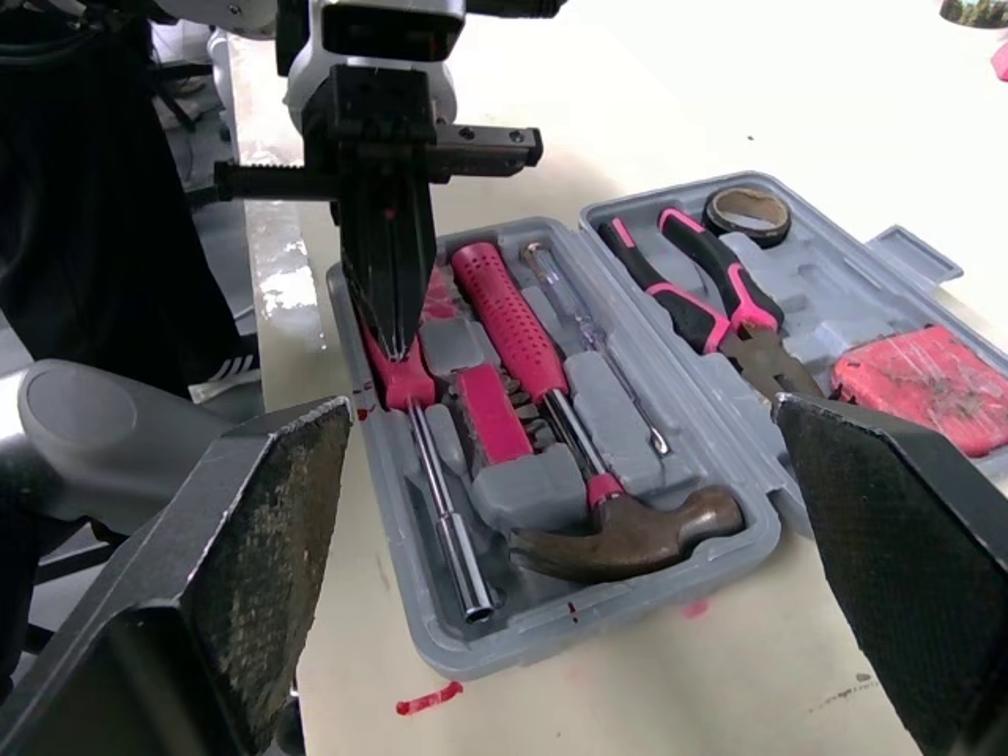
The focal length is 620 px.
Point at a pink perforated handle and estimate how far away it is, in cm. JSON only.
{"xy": [523, 345], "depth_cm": 25.1}
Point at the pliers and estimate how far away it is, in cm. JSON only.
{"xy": [747, 337], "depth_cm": 25.9}
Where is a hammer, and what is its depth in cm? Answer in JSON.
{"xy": [638, 539], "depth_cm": 19.2}
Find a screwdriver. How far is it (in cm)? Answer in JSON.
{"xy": [541, 260], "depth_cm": 29.9}
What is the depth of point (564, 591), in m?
0.189
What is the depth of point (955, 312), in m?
0.286
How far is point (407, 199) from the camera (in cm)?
22.0
